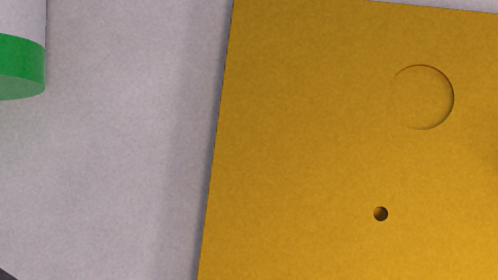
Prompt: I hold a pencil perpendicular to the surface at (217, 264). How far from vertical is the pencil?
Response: 0°.

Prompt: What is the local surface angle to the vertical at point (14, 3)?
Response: 33°.

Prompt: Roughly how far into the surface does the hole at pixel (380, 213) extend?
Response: 10 millimeters.

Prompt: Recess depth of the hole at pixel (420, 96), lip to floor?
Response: 3 millimeters.

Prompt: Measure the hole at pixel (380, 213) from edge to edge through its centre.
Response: 6 millimeters.

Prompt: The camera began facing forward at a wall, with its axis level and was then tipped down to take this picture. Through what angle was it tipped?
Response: 81°.

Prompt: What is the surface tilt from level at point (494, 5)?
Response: 0°.

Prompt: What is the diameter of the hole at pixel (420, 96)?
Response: 26 millimeters.

